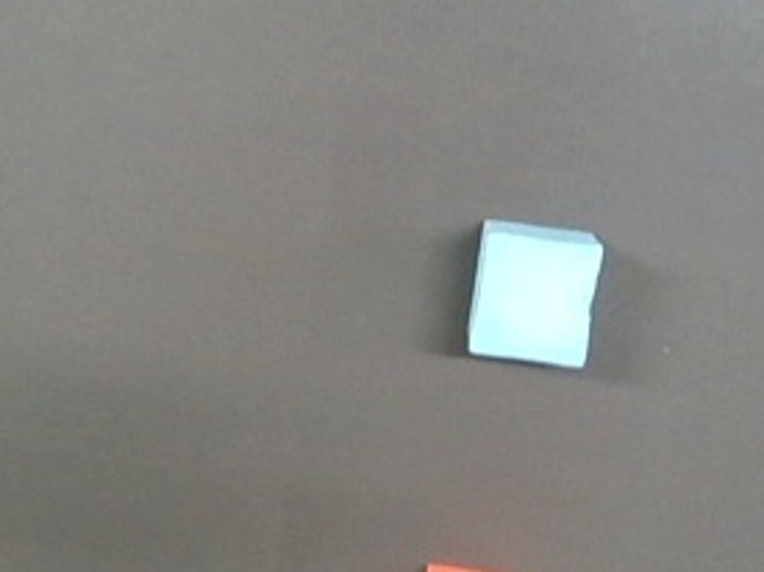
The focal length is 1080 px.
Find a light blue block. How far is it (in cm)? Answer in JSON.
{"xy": [534, 273], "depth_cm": 53.0}
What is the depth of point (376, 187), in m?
0.59
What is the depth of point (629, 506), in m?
0.61
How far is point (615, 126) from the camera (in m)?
0.57
